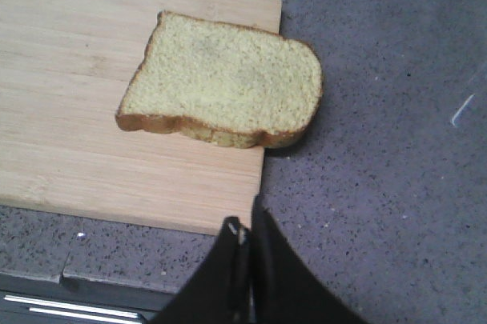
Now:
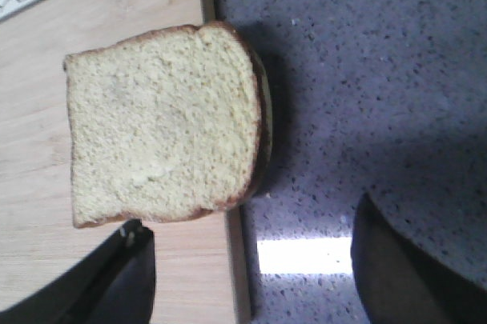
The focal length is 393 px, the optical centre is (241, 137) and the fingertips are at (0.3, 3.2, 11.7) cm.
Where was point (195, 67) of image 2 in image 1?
[280, 56]
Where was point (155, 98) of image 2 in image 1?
[241, 60]
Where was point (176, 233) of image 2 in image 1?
[214, 154]
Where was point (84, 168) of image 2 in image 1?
[150, 78]
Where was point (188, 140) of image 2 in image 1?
[263, 90]
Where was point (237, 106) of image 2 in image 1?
[306, 85]
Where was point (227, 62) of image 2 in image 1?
[304, 62]
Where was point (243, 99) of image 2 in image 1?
[310, 83]
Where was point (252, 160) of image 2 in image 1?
[311, 115]
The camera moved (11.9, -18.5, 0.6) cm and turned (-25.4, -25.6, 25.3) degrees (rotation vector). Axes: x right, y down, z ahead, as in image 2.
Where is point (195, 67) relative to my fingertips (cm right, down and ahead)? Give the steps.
Match in image 1: (280, 56)
Lens distortion: small
Without the rotation = (280, 56) rotated by (25.4, 25.6, -25.3) degrees = (404, -253)
Disparity in y = -253 − 67 = -320 px
Pixels from centre = -253 − 137 = -390 px
Depth = (focal length × move down − pixels from centre × move ahead) ÷ disparity = (393 × (-18.5) − (-390) × 0.6) ÷ (-320) = (-7270.5 − (-234)) ÷ (-320) = -7036.5 ÷ (-320) = 22.0 cm
Right of the camera = (x − centre x) × depth ÷ focal length = (195 − 241) × 22.0 ÷ 393 = -2.6 cm
Down from the camera = (y − centre y) × depth ÷ focal length = (67 − 137) × 22.0 ÷ 393 = -3.9 cm
Offset = (right, down, depth) − fingertips = (-2.6, -3.9, 22.0) − (0.3, 3.2, 11.7) = (-2.9, -7.1, 10.3) cm
Between the fingers? no
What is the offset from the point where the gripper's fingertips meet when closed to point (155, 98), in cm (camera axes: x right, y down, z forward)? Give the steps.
Match in image 1: (241, 60)
Lens distortion: small
Without the rotation = (241, 60) rotated by (25.4, 25.6, -25.3) degrees = (353, -205)
Disparity in y = -205 − 98 = -303 px
Pixels from centre = -205 − 137 = -342 px
Depth = (focal length × move down − pixels from centre × move ahead) ÷ disparity = (393 × (-18.5) − (-342) × 0.6) ÷ (-303) = (-7270.5 − (-205.2)) ÷ (-303) = -7065.3 ÷ (-303) = 23.3 cm
Right of the camera = (x − centre x) × depth ÷ focal length = (155 − 241) × 23.3 ÷ 393 = -5.1 cm
Down from the camera = (y − centre y) × depth ÷ focal length = (98 − 137) × 23.3 ÷ 393 = -2.3 cm
Offset = (right, down, depth) − fingertips = (-5.1, -2.3, 23.3) − (0.3, 3.2, 11.7) = (-5.4, -5.5, 11.6) cm
Between the fingers? no
